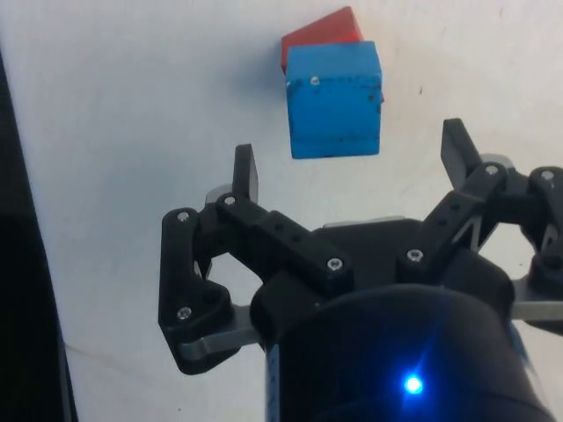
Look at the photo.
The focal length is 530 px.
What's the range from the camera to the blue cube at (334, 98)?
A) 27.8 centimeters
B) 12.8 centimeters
A)
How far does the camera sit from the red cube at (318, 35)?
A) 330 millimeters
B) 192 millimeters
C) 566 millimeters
A)
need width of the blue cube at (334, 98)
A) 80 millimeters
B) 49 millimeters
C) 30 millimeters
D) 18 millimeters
B)
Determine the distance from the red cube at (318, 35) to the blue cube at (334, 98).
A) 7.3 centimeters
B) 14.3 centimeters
A)
